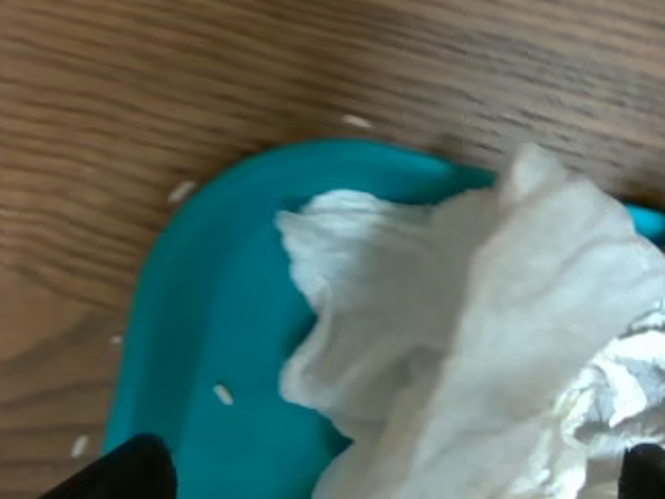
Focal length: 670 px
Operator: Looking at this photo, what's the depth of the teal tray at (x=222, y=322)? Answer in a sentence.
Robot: In this image, the depth of the teal tray is roughly 166 millimetres.
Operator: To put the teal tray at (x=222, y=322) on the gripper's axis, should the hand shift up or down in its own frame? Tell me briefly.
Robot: It's down.
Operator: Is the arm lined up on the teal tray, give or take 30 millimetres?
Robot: No
